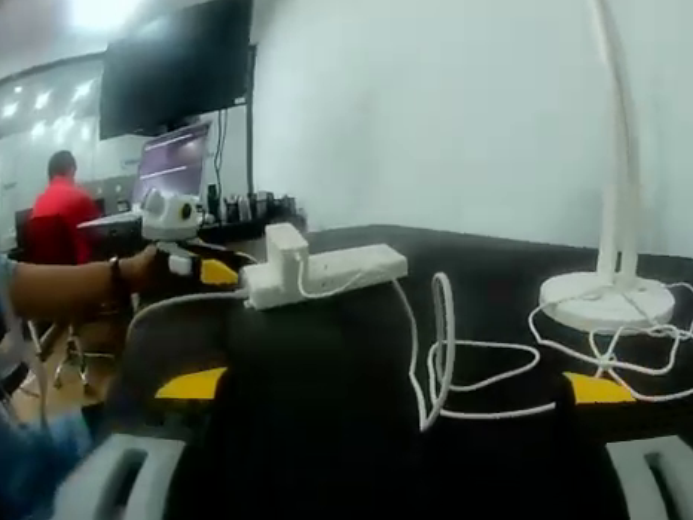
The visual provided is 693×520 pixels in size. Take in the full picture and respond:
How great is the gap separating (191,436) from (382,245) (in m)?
0.384

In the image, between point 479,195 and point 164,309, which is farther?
point 479,195

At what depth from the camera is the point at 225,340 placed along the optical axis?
25.3 cm

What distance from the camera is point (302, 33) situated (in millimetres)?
1428

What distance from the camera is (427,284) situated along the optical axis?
0.366m

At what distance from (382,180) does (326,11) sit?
99.2cm

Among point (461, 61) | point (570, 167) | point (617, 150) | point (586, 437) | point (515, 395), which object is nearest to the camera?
point (586, 437)

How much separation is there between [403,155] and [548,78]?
19.54 inches

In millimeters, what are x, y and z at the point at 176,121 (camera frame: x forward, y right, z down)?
(784, -532, -398)

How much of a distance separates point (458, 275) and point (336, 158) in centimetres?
99.0

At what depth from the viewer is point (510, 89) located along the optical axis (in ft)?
1.781

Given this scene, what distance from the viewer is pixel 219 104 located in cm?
71.7

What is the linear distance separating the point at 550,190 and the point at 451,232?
0.924 ft

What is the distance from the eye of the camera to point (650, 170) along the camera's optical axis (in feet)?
1.078

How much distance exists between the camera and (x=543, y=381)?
15.1 centimetres

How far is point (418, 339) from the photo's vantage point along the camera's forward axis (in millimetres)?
235

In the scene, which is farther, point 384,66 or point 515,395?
point 384,66

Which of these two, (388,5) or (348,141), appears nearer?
(388,5)

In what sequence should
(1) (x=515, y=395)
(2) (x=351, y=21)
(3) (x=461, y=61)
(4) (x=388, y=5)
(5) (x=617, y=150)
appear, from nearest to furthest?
(1) (x=515, y=395)
(5) (x=617, y=150)
(3) (x=461, y=61)
(4) (x=388, y=5)
(2) (x=351, y=21)

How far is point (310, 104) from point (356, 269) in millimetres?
1333

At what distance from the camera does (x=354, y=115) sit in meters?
1.090

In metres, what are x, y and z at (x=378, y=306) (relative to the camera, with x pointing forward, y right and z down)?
(0.311, 0.031, 0.047)

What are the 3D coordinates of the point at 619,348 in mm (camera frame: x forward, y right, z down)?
(153, 187, 69)
